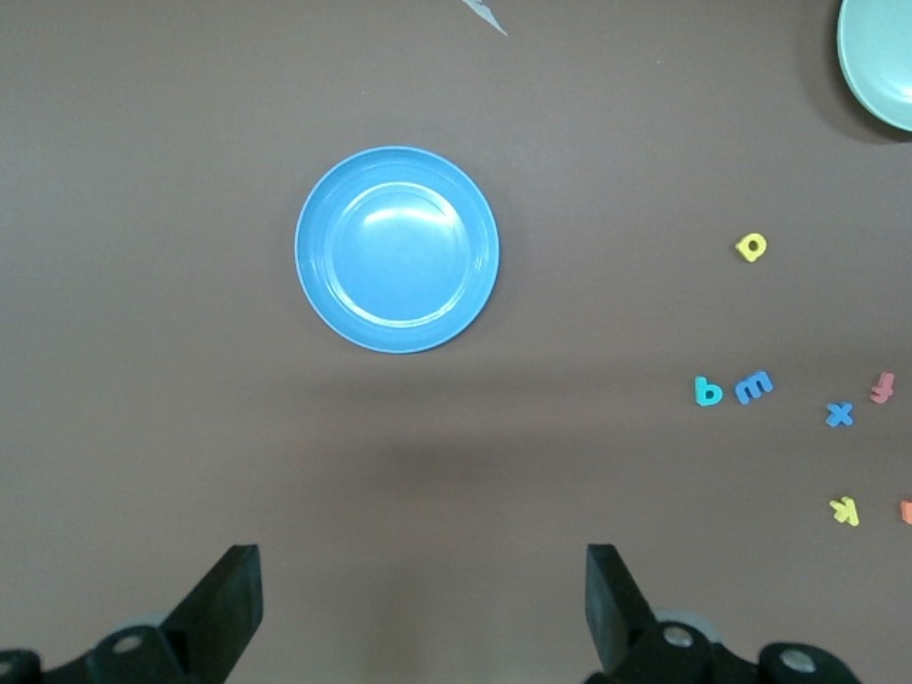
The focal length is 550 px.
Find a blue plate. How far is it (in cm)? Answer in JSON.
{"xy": [396, 248], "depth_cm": 55.1}
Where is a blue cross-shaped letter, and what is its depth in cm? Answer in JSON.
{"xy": [841, 412], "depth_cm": 58.3}
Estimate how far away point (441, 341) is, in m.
0.547
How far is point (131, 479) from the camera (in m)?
0.596
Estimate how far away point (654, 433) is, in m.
0.588
